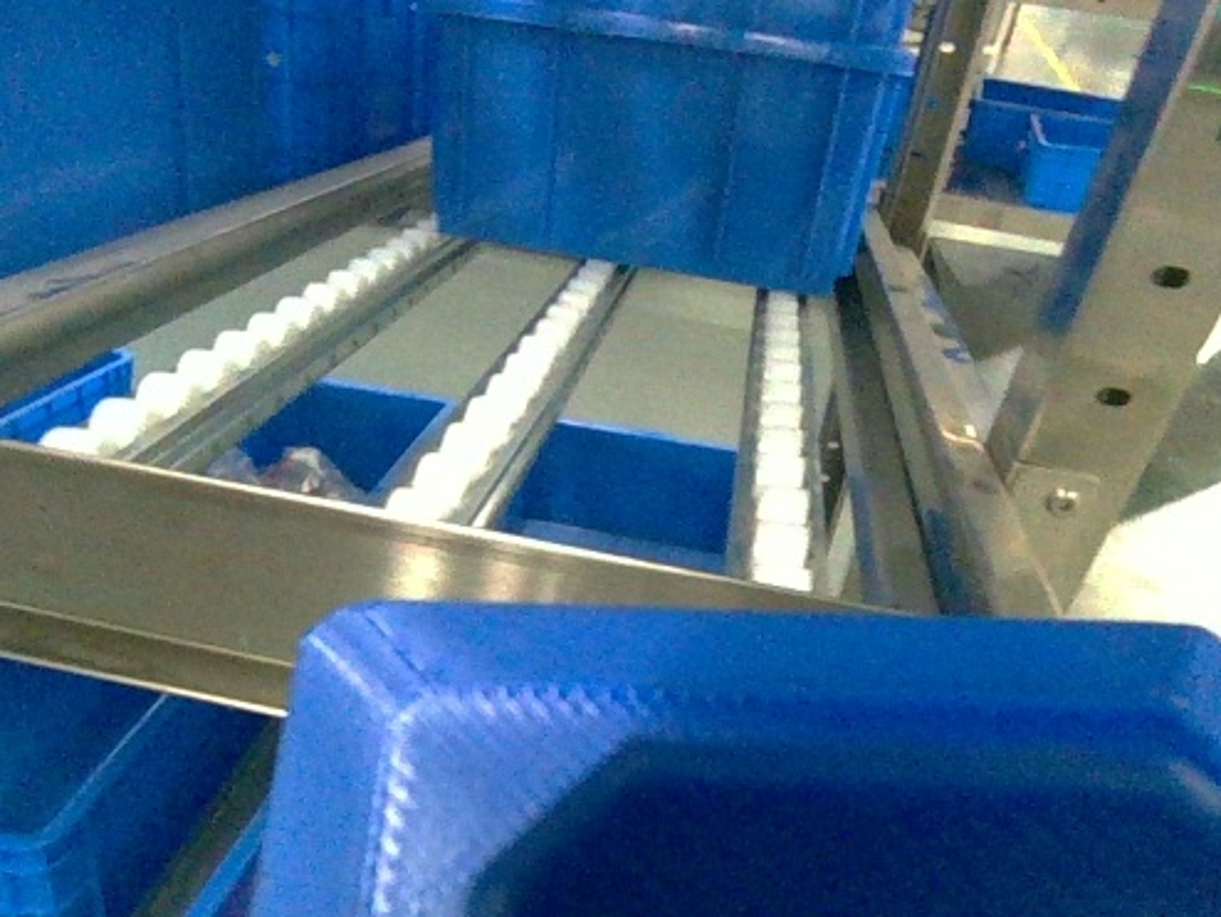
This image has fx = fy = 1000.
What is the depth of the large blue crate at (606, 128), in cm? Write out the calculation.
True span ~ 33.2 cm
Edge pixels: (436, 128), (893, 128)
Span in pixels = 893 - 436 = 457 px
Distance from the camera = focal length * true span / span in pixels = 1000 * 33.2 / 457 = 72.6 cm
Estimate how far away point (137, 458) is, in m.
0.426
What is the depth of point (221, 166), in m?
0.725
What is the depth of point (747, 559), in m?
0.406
